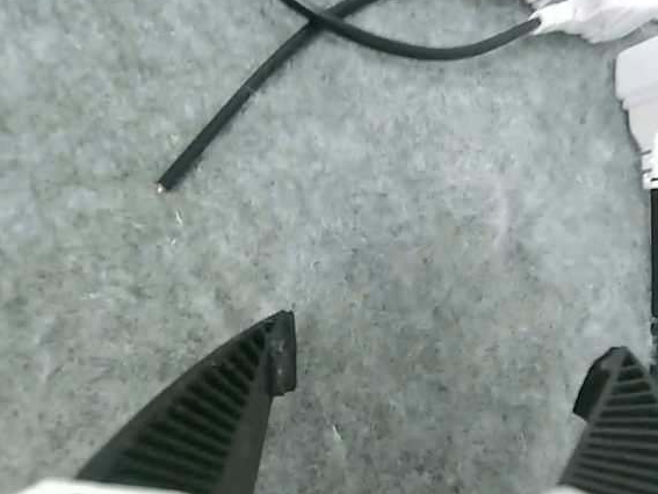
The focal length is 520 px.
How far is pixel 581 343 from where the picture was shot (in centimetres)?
18.8

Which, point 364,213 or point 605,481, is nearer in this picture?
point 605,481

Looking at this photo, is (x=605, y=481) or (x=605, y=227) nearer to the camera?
(x=605, y=481)

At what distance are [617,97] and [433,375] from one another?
5.60 inches

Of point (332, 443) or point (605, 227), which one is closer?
point (332, 443)

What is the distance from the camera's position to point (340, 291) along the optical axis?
156mm

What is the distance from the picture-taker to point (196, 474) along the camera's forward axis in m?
0.08

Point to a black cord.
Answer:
(657,245)

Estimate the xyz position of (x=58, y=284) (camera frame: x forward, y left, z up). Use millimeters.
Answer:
(130, 66, -9)

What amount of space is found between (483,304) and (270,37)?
0.11m

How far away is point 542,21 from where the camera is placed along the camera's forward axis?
0.18 meters

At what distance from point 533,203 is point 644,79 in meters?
0.07

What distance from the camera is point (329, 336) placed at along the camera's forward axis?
153 millimetres

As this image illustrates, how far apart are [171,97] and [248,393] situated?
0.09 meters

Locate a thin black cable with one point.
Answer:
(237,101)

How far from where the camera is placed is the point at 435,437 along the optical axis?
16.1cm

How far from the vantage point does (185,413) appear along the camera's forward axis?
9.3 cm

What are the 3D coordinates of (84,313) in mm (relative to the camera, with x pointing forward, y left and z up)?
(131, 60, -16)

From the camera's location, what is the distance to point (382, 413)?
0.511ft
